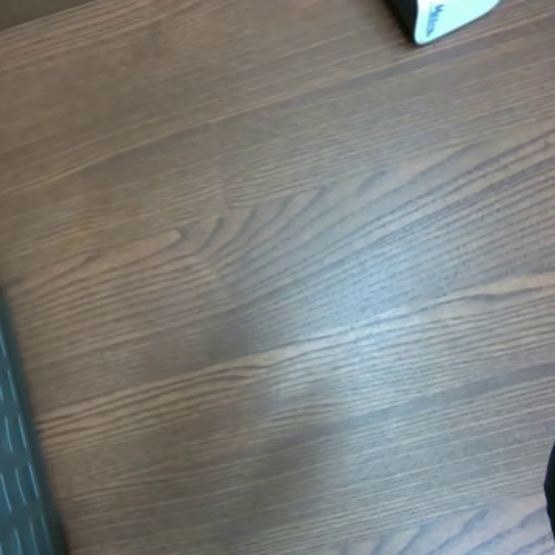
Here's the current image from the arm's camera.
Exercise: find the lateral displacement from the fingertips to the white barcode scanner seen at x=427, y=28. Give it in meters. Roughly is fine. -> right: 0.15 m
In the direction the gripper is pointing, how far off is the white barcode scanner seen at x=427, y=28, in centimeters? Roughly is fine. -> approx. 41 cm
